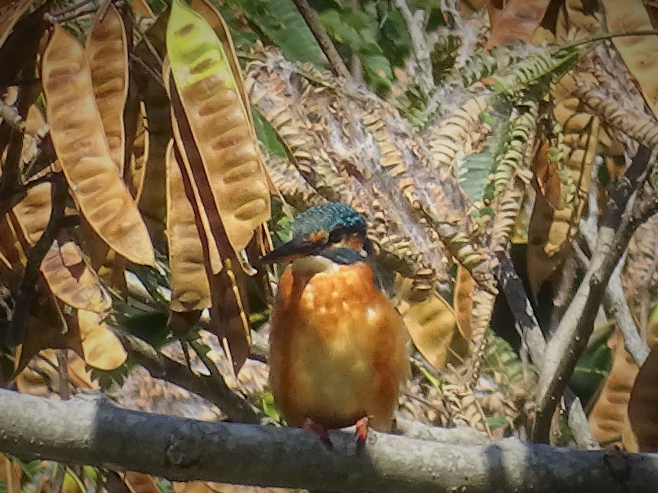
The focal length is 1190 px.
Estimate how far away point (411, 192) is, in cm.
66.7
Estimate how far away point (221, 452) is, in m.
0.518
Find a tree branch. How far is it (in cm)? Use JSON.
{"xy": [595, 287], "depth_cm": 59.7}
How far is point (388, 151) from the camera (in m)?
0.676
